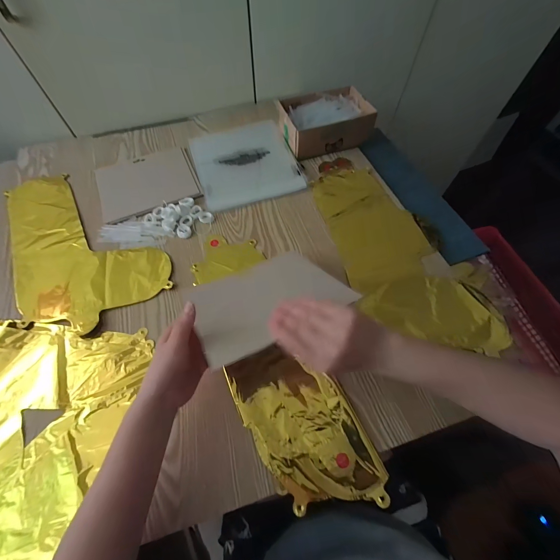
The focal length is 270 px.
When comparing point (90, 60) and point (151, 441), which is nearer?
point (151, 441)

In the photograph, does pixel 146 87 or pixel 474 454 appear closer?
pixel 146 87

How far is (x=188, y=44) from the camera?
0.58 metres

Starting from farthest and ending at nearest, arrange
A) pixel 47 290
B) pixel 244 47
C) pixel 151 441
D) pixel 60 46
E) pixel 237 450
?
pixel 244 47 → pixel 60 46 → pixel 47 290 → pixel 237 450 → pixel 151 441

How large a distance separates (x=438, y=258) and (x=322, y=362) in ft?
1.13

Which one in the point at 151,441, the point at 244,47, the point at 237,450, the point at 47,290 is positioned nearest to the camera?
the point at 151,441

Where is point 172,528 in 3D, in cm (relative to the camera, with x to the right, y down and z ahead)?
(-12.6, 28.7, 31.6)

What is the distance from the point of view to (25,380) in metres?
0.39

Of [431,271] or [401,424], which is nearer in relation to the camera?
[401,424]

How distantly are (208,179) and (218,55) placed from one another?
0.30 meters

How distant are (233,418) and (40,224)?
53.4 centimetres

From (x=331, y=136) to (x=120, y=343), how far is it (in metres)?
0.58

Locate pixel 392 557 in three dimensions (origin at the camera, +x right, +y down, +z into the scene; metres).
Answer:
(0.114, 0.283, 0.290)

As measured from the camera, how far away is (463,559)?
1.991ft

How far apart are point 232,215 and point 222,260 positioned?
10.8 cm

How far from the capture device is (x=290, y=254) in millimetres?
444

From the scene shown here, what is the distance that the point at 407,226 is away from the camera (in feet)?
1.69

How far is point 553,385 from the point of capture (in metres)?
0.29

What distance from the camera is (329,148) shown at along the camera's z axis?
0.61 metres

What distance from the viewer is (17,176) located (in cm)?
58.6

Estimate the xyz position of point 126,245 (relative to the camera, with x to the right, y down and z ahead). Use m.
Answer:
(-0.288, -0.066, 0.501)

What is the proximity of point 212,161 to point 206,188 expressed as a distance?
0.08m

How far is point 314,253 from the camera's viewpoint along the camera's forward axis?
19.49 inches
